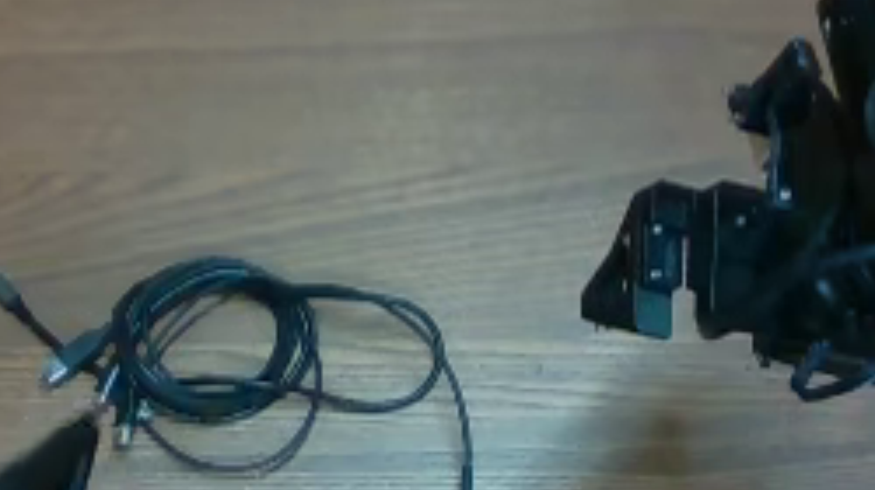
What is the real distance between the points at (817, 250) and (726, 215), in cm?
4.8
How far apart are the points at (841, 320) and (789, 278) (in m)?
0.028
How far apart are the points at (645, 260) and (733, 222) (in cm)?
4.1
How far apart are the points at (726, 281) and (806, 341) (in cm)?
4.6
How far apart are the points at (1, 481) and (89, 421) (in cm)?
6.3
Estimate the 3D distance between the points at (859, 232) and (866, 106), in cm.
4.9
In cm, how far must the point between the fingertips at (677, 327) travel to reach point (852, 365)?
9.9
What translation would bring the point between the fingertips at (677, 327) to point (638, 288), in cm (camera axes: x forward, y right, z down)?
-9.4, -3.5, -1.3
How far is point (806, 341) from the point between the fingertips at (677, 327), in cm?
10.3
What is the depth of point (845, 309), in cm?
65.7
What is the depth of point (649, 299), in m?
0.691
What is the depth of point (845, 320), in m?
0.666
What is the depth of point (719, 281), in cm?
67.5
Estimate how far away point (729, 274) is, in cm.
67.8
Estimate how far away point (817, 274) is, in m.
0.654
